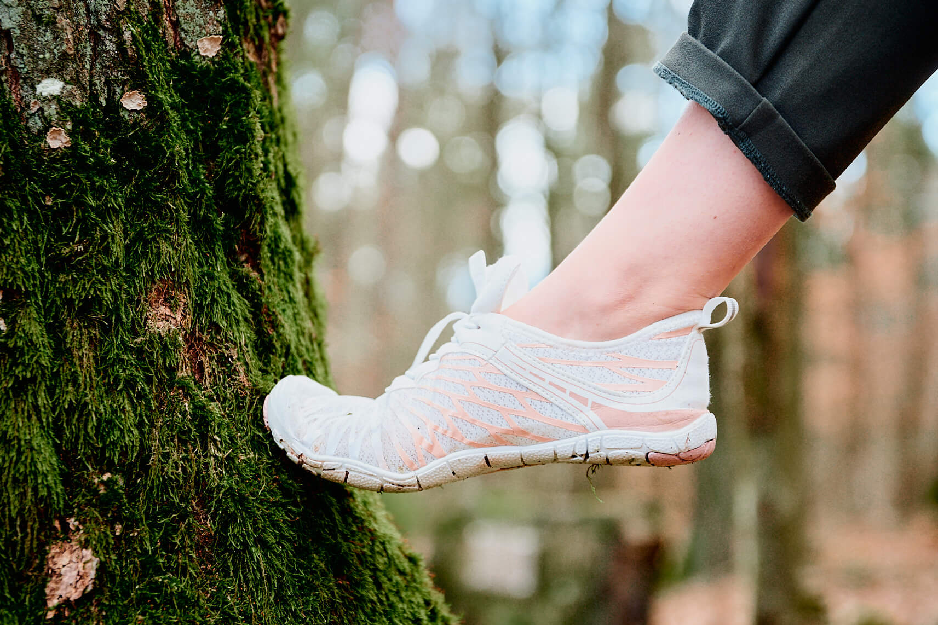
As seen in the photo, which lies farther from the camera: the rolled-up pant cuff or the rubber outsole?
Answer: rubber outsole
the camera and the point at <508, 383> less than 20 cm apart?
Answer: No
what is distance of the point at <96, 482> to the camera
Report lengths in centimeters.
Answer: 40.9
Distance of the white sneaker from the lens in centimeters?
Answer: 46.0
The white sneaker seen at <508, 400> is how far from the rubber outsole seen at <515, 456> in centimeters?
Answer: 3.4
